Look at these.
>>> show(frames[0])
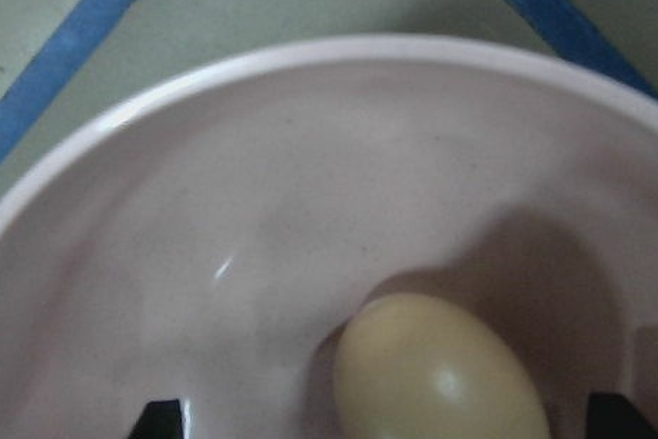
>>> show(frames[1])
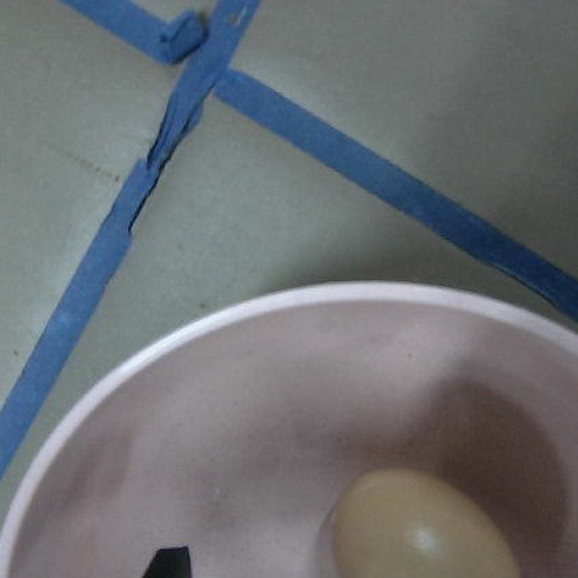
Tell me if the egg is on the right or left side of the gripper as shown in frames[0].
right

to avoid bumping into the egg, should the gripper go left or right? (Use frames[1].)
left

